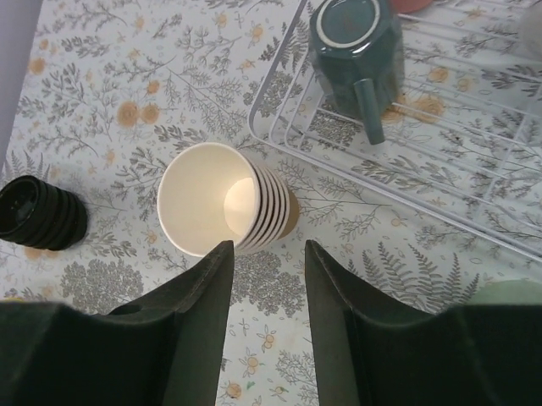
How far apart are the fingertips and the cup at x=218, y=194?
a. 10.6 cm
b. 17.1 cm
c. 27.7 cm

b

